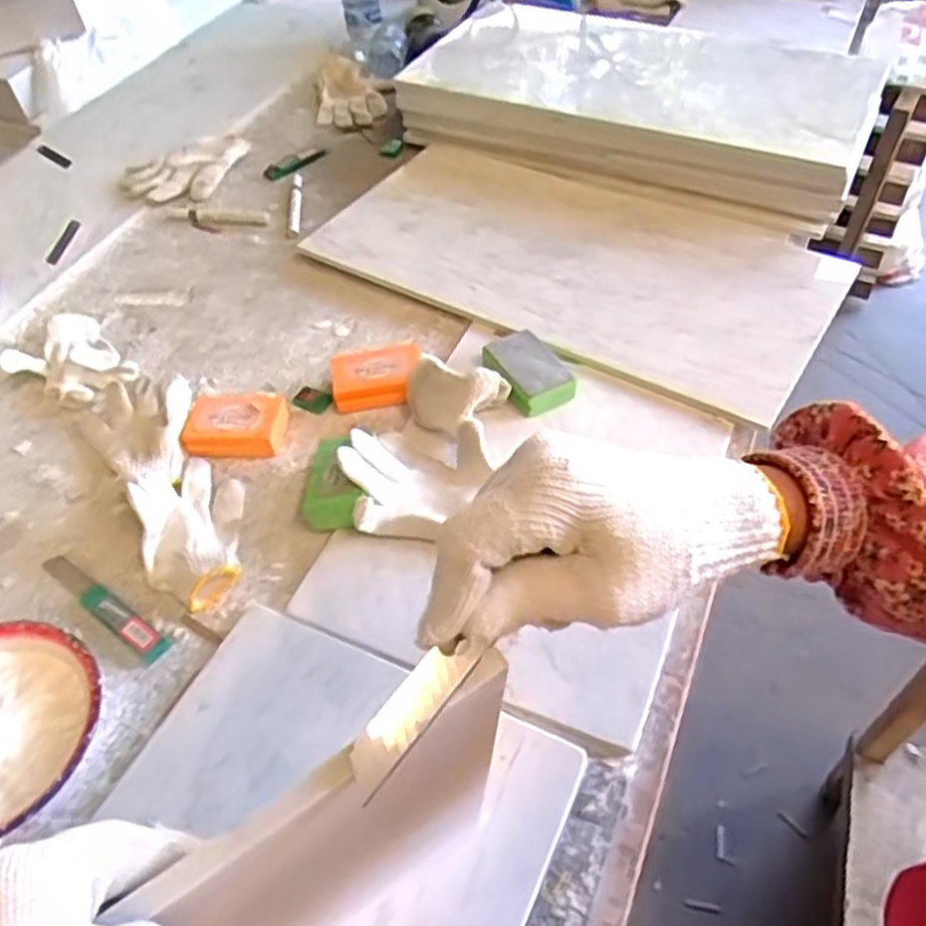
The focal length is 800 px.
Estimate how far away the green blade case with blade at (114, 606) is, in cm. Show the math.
Endpoints: (52, 558), (163, 655)
True span ≈ 12.9 cm
Apparent span = √((163 − 52)² + (655 − 558)²) = 147 px
Depth = focal length × true span ÷ apparent span = 800 × 12.9 ÷ 147 = 70.2 cm
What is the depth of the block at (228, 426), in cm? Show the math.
Endpoints: (184, 426), (287, 425)
True span ≈ 10.7 cm
Apparent span = √((287 − 184)² + (426 − 425)²) = 103 px
Depth = focal length × true span ÷ apparent span = 800 × 10.7 ÷ 103 = 83.1 cm
